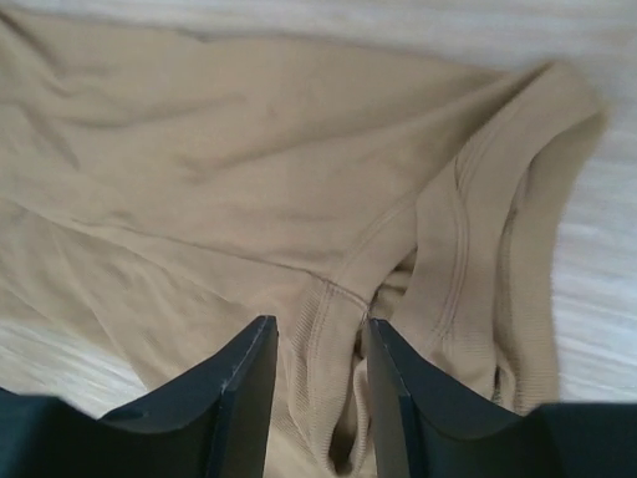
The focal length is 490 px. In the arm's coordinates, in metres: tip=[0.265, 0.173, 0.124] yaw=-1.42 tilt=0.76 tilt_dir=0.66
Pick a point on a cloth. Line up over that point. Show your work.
Cloth: pixel (174, 186)
Where the gripper would land: (412, 259)
Error right in the picture ≈ -0.149 m
Error up in the picture ≈ 0.032 m
Picture right, in the arm's axes = (cos(yaw), sin(yaw)) = (cos(-1.42), sin(-1.42)) = (0.150, -0.989)
Picture up, in the arm's axes = (-sin(yaw), cos(yaw)) = (0.989, 0.150)
Move = error right · picture right + error up · picture up = -0.149 · (0.150, -0.989) + 0.032 · (0.989, 0.150) = (0.009, 0.152) m
Target = tip + move = (0.265, 0.173) + (0.009, 0.152) = (0.274, 0.325) m
Distance to move = √(0.009² + 0.152²) = 0.152 m
Lined up already (within 0.02 m)? 0.152 ≥ 0.02, so no
